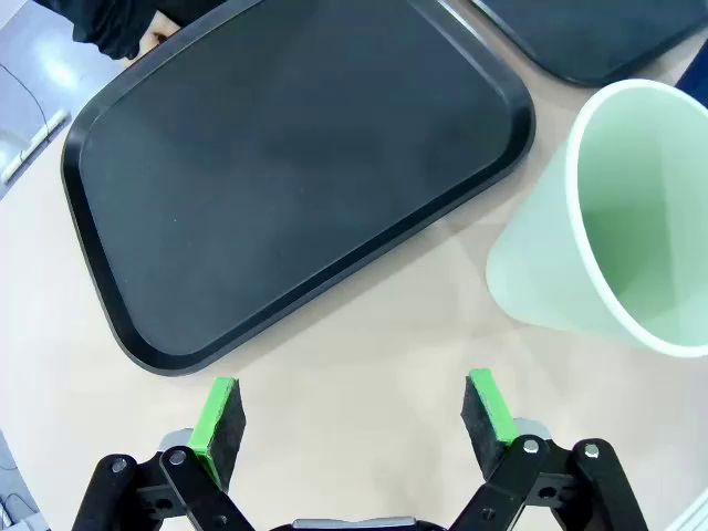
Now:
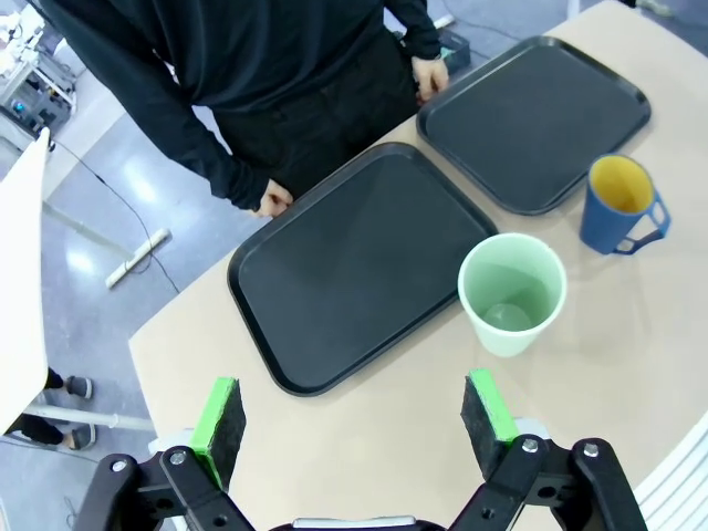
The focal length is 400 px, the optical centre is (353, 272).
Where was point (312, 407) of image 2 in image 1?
[187, 388]
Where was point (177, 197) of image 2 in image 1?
[80, 73]
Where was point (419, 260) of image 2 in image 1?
[386, 129]
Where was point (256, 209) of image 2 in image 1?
[132, 56]
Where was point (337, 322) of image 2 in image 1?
[227, 236]
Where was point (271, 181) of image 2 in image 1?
[159, 14]
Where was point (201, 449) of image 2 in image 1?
on the gripper
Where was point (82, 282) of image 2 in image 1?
out of view
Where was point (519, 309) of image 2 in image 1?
hidden
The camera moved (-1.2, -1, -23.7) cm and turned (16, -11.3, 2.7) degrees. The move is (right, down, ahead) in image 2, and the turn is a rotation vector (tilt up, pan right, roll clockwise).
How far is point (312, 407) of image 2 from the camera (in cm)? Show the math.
In image 1: (187, 388)
Lens distortion: too large to triangulate
Estimated depth ≈ 47.8 cm
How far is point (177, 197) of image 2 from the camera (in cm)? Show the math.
In image 1: (80, 73)
Lens distortion: too large to triangulate
Estimated depth ≈ 198.6 cm
